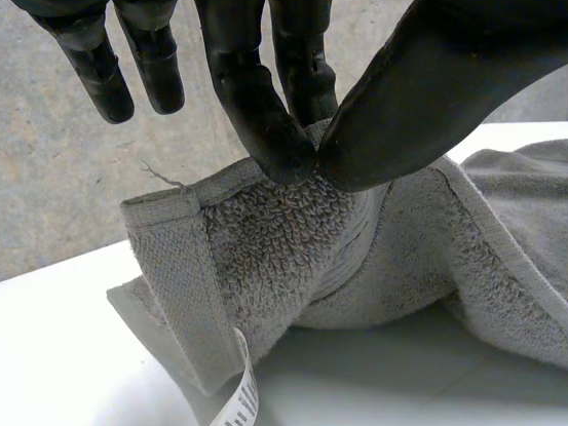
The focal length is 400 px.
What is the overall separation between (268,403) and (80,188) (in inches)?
19.04

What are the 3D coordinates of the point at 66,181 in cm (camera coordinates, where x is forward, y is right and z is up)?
(59.3, -31.9, 4.7)

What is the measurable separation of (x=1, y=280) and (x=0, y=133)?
20.7 cm

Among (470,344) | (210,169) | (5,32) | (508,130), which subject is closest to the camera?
(470,344)

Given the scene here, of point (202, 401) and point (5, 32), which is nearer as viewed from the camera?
point (202, 401)

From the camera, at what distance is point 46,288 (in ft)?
1.699

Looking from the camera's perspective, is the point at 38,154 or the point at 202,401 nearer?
the point at 202,401

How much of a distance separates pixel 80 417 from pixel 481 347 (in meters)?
0.282

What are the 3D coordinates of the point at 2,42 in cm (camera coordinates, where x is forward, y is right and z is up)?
(53.3, -36.7, 22.3)

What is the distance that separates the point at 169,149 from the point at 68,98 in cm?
15.8

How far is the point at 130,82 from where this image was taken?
0.612 meters

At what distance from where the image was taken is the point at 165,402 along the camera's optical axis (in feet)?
0.915

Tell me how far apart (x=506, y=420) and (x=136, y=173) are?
22.80 inches

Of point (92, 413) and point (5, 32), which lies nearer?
point (92, 413)

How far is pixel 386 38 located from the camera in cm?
82.1

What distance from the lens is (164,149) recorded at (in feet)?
2.141

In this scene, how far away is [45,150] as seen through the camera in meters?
0.575

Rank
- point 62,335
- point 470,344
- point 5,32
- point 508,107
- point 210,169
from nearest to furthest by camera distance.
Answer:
point 470,344
point 62,335
point 5,32
point 210,169
point 508,107

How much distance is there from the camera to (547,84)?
109.9 cm

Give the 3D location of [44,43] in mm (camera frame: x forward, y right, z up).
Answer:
(554, -325, 231)

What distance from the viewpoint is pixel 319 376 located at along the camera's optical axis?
26.7cm

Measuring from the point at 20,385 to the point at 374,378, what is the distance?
11.46 inches

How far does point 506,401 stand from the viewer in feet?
0.734
